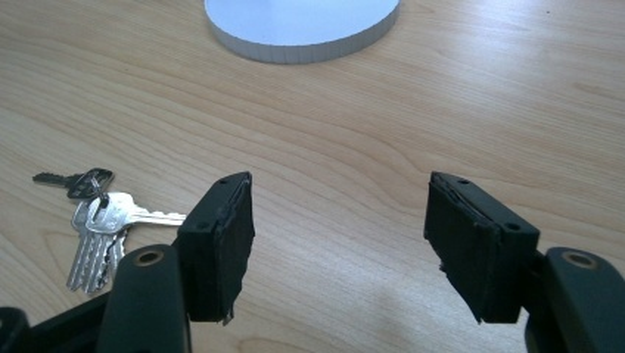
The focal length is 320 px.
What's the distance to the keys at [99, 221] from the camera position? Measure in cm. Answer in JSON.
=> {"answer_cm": 17.2}
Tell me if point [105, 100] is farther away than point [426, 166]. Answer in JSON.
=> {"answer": true}
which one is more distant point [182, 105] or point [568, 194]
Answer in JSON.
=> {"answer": "point [182, 105]"}
